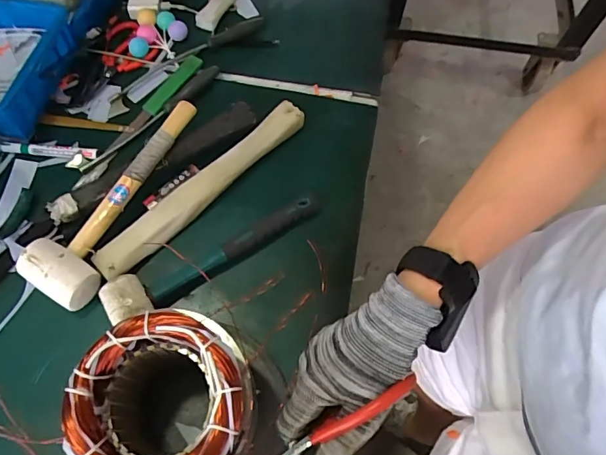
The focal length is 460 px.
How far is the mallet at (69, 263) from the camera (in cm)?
59.2
